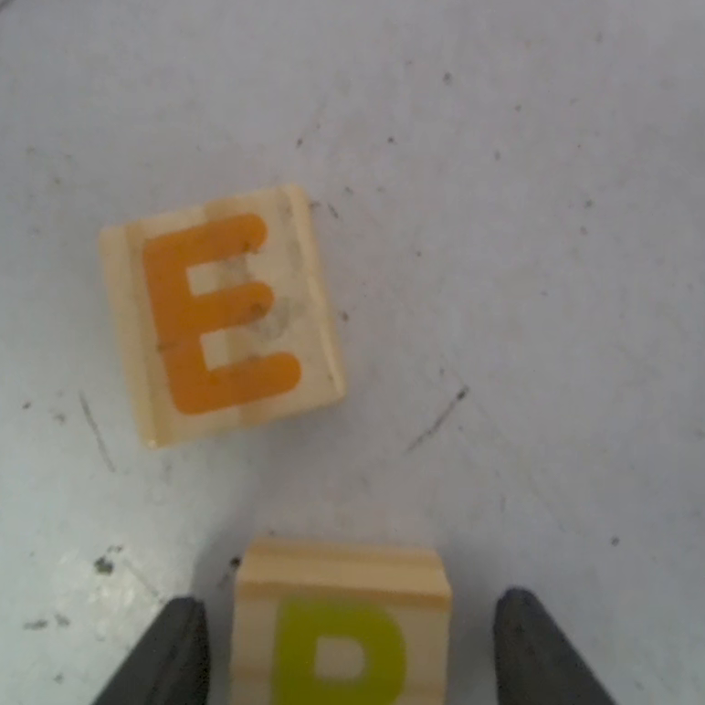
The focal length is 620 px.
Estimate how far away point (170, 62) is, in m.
0.101
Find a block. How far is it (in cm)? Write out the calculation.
Position in the image: (231, 356)
Edge pixels: (119, 339), (325, 292)
Span in pixels = sqrt((325 - 119)**2 + (339 - 292)**2) = 211 px
Real span ~ 2.9 cm
Distance = focal length * real span / span in pixels = 620 * 2.9 / 211 = 8.5 cm
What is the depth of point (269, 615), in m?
0.084
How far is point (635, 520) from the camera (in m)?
0.098
